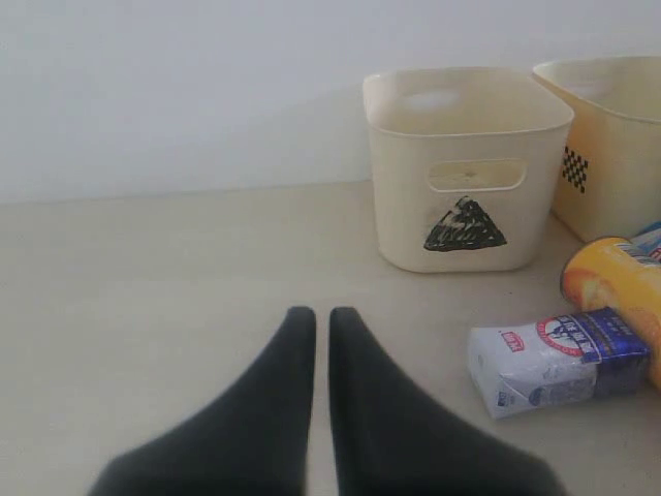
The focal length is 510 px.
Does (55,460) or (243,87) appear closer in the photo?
(55,460)

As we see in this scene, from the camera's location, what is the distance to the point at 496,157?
411 mm

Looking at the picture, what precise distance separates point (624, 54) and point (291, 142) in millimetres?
422

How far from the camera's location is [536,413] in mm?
338

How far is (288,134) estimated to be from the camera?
663mm

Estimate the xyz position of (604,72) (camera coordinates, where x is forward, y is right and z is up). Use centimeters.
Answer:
(61.6, 33.1, 18.2)

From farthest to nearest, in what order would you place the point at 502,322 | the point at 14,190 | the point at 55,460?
the point at 14,190
the point at 502,322
the point at 55,460

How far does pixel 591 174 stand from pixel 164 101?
0.487 metres

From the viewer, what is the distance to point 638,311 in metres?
0.339

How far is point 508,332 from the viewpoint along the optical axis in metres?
0.336

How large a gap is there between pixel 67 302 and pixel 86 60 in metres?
0.299

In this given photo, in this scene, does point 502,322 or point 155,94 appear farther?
point 155,94

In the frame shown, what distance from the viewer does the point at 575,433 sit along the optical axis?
32.4cm

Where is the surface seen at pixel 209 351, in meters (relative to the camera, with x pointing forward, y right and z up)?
(0.408, -0.096, -0.102)

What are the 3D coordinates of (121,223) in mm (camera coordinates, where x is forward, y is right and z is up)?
(618, -251, 1)

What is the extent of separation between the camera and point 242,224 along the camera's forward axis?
0.601 meters

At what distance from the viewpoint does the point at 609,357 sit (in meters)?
0.318

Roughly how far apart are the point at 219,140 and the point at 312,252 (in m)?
0.227

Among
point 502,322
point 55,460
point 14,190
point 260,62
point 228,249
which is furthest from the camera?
point 14,190

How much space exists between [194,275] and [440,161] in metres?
0.265

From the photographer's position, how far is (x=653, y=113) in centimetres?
60.5
